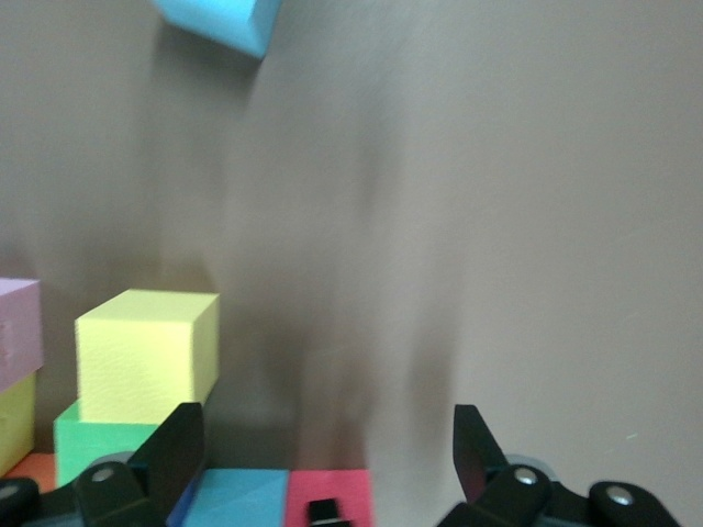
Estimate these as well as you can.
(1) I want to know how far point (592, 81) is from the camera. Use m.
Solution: Roughly 0.281 m.
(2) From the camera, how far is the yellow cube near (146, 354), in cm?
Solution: Looks like 22.6 cm.
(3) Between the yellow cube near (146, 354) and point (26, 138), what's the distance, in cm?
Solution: approx 15.7 cm
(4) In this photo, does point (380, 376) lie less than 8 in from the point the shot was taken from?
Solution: No.
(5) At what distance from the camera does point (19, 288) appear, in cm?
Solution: About 25.9 cm.
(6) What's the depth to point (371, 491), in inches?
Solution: Maybe 12.7 in.
